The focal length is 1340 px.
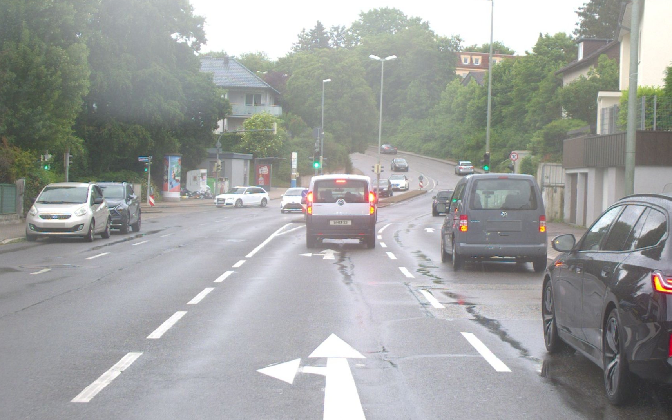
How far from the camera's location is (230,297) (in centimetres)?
1845

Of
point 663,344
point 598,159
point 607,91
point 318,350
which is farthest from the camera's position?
point 607,91

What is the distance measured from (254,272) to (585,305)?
51.7ft

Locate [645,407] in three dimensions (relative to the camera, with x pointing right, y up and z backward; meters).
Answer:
(1.89, -1.20, -8.21)

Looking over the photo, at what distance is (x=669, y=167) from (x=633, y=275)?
36.1 m

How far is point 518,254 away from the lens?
24.1 meters

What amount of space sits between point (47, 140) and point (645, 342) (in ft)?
135

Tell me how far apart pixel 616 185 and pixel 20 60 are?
22002 mm

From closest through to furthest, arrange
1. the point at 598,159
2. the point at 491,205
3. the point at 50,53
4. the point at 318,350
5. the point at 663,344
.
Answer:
1. the point at 663,344
2. the point at 318,350
3. the point at 491,205
4. the point at 50,53
5. the point at 598,159

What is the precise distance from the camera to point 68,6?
4799 centimetres

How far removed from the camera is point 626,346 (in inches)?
332

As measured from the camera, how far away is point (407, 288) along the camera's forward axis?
20.3m

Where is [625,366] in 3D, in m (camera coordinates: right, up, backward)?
(1.80, -0.97, -8.35)

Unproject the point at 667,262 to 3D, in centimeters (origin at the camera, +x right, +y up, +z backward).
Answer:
(206, -33, -836)

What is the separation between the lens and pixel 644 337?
27.3 ft

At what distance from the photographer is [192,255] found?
1151 inches

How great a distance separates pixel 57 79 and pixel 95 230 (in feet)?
40.7

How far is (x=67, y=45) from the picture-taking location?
48.0 metres

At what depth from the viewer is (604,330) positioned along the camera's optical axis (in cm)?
847

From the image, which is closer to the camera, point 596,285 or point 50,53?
point 596,285

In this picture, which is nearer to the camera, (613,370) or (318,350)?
(613,370)

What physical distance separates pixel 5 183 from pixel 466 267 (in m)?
21.7

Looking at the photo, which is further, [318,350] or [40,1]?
[40,1]
